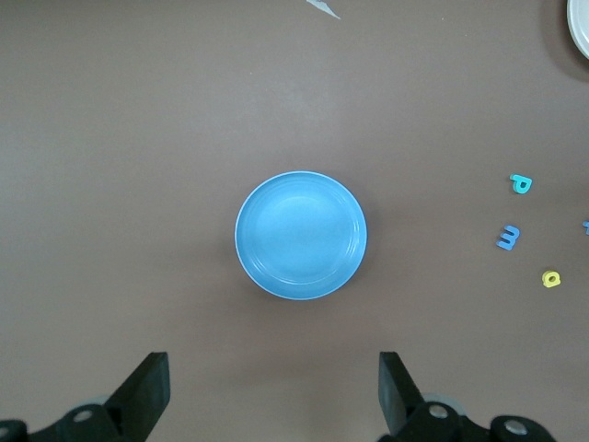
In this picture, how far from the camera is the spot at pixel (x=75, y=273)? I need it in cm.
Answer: 55.9 centimetres.
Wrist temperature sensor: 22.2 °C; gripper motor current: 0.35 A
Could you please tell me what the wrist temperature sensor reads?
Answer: 22.2 °C
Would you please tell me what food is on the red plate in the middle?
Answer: The plate in the middle is actually blue, and it is empty.
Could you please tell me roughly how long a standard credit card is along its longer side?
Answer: About 8.6 cm
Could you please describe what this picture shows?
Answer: A blue plate sits on a plain brownish-grey surface, with a few small colourful letter-like pieces to the right, part of a white round object in the top right corner, and two dark gripper fingers at the bottom.
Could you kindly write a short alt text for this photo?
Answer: An empty blue plate on a brownish-grey surface, with small colourful pieces nearby and gripper fingers below.
